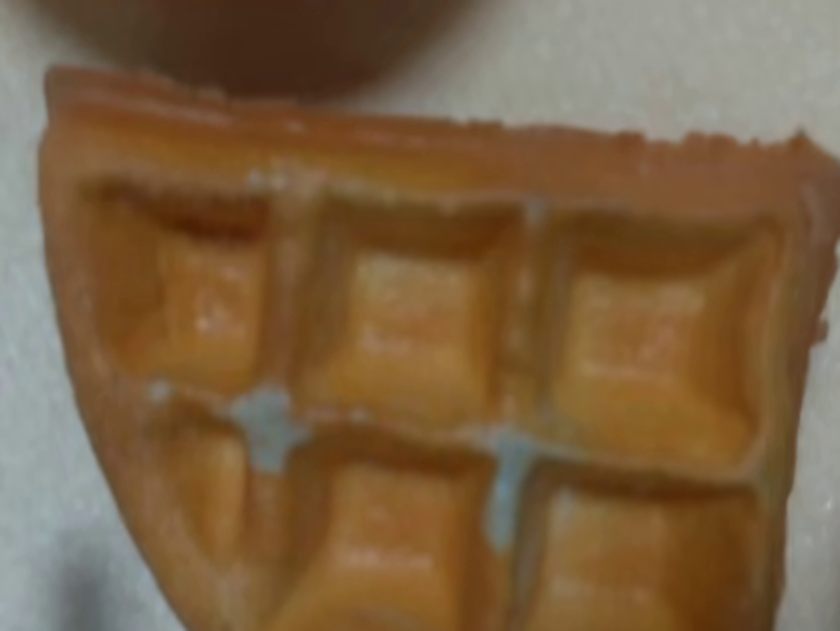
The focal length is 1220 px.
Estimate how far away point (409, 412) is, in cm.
11.4
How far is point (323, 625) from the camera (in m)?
0.115
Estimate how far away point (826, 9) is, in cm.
14.1
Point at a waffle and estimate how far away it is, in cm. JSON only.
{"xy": [440, 394], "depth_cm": 11.4}
